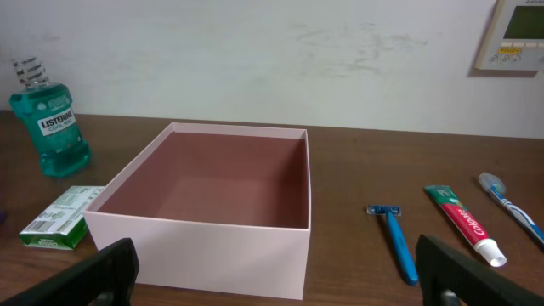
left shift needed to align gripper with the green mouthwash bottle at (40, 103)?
yes
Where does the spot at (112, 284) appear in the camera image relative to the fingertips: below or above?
The spot at (112, 284) appears below the fingertips in the camera image.
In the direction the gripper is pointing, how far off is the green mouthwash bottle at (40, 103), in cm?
Along where the gripper points, the separation between its tips and the green mouthwash bottle at (40, 103) is 30.5 cm.
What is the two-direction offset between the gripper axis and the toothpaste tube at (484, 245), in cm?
The alignment correction needed for the toothpaste tube at (484, 245) in the end effector's frame is 23.4 cm to the right and 14.5 cm down.
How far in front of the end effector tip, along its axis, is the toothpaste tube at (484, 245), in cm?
The remaining forward travel before the fingers are even with the toothpaste tube at (484, 245) is 15.9 cm.
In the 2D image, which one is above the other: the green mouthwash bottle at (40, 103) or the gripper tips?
The green mouthwash bottle at (40, 103) appears above the gripper tips in the 2D image.
